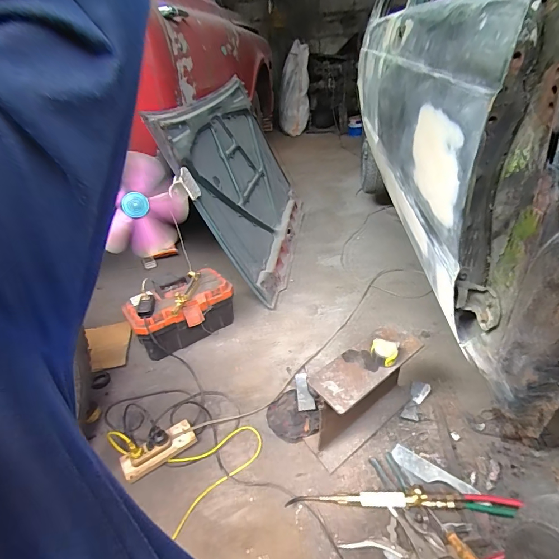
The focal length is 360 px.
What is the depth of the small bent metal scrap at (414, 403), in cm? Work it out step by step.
Edge pixels: (423, 382), (409, 420)
Real size ≈ 12.5 cm
Apparent size = √((423 - 409)² + (420 - 382)²) = 40 px
Depth = focal length × real size / apparent size = 360 × 12.5 / 40 = 112.5 cm
